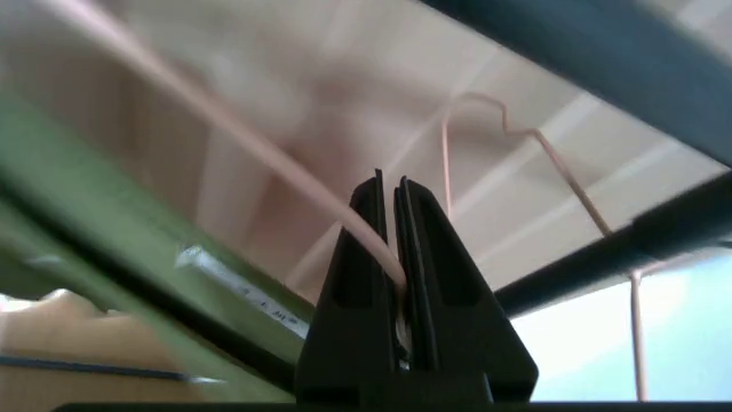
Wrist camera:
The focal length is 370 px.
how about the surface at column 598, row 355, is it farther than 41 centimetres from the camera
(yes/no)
yes

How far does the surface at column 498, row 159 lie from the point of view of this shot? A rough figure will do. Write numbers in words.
fifty-six centimetres

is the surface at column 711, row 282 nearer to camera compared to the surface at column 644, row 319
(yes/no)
yes

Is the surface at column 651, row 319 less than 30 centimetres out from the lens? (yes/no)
no

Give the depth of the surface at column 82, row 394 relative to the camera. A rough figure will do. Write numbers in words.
seventy-seven centimetres

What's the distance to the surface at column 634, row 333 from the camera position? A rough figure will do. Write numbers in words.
eighty-one centimetres

